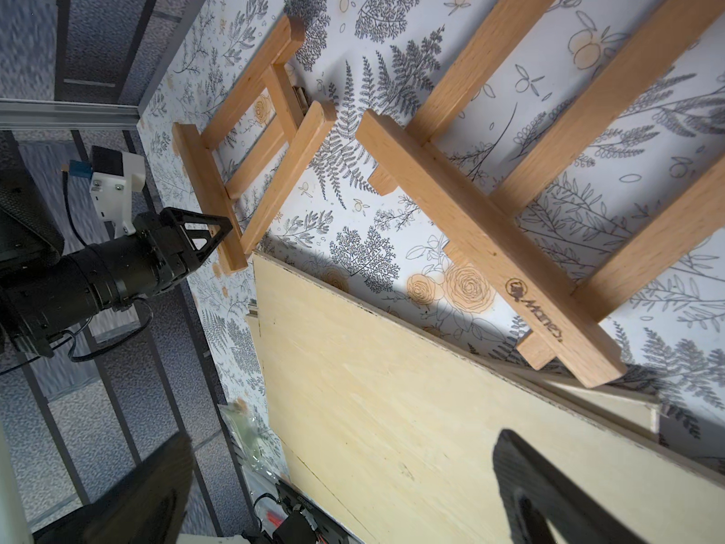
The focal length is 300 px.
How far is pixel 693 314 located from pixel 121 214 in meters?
0.46

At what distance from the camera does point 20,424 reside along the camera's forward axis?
0.48 metres

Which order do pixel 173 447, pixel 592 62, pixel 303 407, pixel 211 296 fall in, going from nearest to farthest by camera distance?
1. pixel 173 447
2. pixel 592 62
3. pixel 303 407
4. pixel 211 296

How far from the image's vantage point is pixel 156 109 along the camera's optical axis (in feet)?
1.70

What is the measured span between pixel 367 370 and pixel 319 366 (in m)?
0.08

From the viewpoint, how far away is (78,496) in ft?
1.76

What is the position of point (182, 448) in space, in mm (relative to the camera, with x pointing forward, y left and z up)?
(87, 54, -49)

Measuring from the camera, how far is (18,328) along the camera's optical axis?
0.22 metres

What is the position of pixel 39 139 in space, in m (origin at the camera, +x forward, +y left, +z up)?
(0.524, 0.603, 0.230)

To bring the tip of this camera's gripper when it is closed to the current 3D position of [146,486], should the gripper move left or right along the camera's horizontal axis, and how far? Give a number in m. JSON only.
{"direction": "left", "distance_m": 0.048}

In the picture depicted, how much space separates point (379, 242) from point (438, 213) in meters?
0.10

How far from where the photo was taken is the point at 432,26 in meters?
0.21

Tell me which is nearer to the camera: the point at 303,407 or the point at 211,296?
the point at 303,407

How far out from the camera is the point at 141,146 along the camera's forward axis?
64.1cm

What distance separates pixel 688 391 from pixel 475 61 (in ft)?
0.67

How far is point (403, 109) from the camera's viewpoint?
9.18 inches

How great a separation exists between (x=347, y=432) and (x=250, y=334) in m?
0.24

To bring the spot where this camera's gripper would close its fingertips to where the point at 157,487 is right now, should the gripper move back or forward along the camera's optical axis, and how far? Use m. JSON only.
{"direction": "back", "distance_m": 0.019}

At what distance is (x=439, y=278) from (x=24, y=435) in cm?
73.9

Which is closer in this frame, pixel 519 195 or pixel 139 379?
pixel 519 195

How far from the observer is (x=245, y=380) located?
1.919 feet

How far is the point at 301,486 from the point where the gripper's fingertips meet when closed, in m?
0.51

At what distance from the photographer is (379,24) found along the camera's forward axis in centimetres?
22.7

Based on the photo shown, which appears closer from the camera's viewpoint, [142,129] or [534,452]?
[534,452]

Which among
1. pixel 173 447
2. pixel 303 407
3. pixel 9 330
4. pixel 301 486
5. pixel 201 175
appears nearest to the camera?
pixel 173 447

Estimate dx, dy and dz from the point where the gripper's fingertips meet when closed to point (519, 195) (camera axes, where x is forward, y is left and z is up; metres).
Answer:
(0.093, -0.098, 0.094)

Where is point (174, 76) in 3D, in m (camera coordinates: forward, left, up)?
(0.442, 0.286, 0.276)
